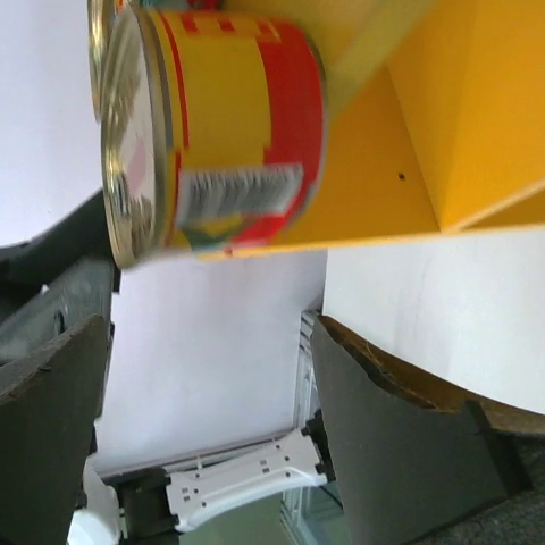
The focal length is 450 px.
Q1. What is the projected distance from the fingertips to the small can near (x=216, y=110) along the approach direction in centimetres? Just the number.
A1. 1.0

